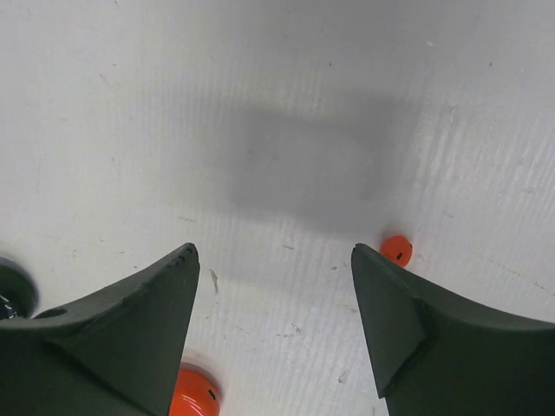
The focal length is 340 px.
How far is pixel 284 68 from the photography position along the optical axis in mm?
154

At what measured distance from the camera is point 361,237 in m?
0.173

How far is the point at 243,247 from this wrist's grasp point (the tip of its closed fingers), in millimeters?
43

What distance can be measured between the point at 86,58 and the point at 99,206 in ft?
0.264

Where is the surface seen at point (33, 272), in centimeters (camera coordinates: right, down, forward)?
(-16.5, 4.2, 22.5)

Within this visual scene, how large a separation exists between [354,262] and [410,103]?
7.4 cm

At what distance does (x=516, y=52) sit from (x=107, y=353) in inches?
6.86

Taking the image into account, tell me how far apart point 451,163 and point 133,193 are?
0.544 ft

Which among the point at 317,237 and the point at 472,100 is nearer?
the point at 472,100

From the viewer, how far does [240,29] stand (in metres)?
0.152

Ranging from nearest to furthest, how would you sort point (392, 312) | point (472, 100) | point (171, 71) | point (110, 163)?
point (392, 312) → point (472, 100) → point (171, 71) → point (110, 163)

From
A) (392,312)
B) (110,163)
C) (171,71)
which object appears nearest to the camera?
(392,312)

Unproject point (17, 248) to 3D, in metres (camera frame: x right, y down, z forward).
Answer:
(-0.173, 0.025, 0.221)

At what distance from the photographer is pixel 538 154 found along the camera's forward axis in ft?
0.476

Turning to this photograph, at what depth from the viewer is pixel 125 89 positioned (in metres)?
0.171

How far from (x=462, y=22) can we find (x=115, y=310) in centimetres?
16.0

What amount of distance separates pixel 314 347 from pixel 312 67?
155 millimetres

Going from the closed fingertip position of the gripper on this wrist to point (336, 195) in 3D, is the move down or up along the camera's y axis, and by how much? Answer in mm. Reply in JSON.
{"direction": "up", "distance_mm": 25}

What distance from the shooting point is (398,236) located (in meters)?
0.169

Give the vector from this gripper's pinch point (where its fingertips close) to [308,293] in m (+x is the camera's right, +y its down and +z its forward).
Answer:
(0.018, 0.029, 0.040)

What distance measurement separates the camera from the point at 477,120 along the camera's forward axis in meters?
0.145

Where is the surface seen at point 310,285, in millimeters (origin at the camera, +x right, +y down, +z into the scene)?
(18, 42, 188)

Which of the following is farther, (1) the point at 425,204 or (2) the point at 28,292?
(2) the point at 28,292

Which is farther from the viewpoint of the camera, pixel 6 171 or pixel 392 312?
pixel 6 171

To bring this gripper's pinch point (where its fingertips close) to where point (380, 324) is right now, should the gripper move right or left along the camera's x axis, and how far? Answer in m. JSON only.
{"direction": "right", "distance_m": 0.034}

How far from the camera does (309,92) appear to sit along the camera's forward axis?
0.509 ft

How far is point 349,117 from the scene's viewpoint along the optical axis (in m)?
0.155
